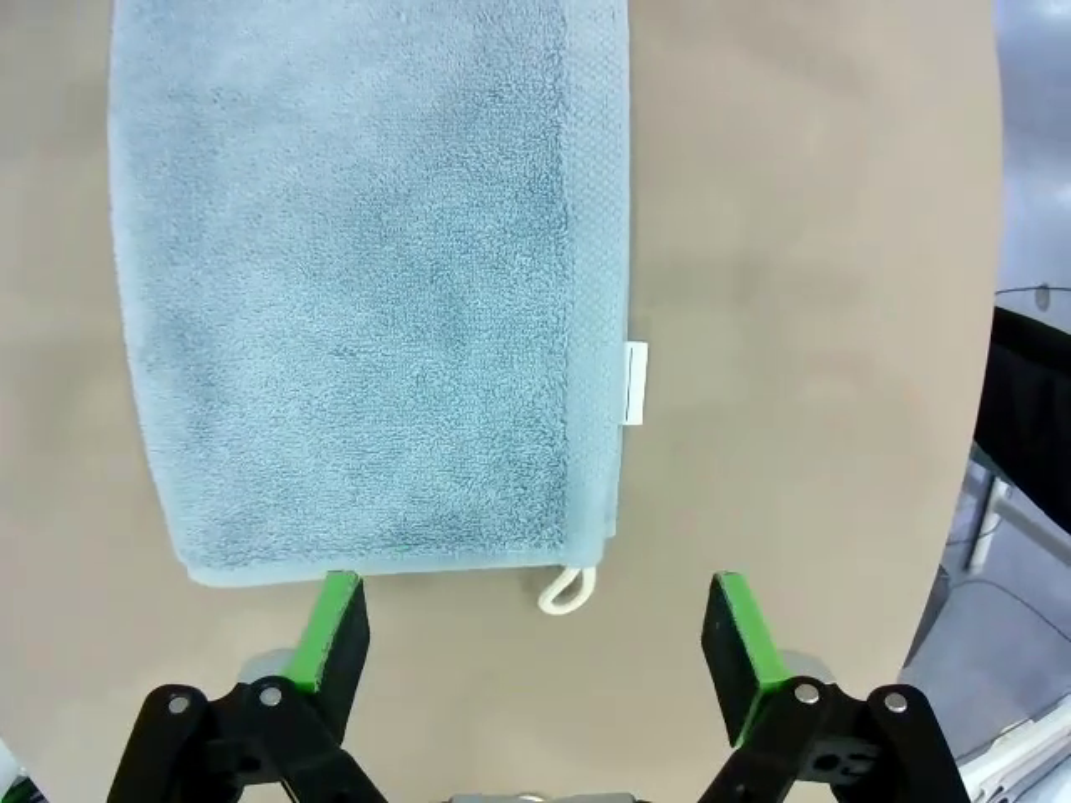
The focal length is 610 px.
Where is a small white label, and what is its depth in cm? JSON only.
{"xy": [636, 387], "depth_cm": 21.5}
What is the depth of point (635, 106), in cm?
18.1
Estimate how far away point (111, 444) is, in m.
0.194
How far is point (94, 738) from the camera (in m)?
0.244
